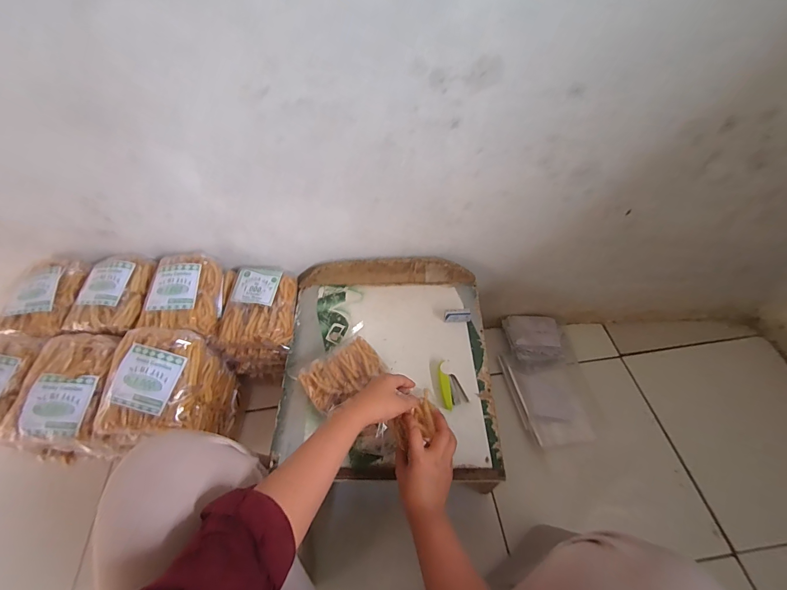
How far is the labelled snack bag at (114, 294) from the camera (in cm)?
73.0
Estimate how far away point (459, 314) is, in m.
0.73
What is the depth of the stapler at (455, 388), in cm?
66.2
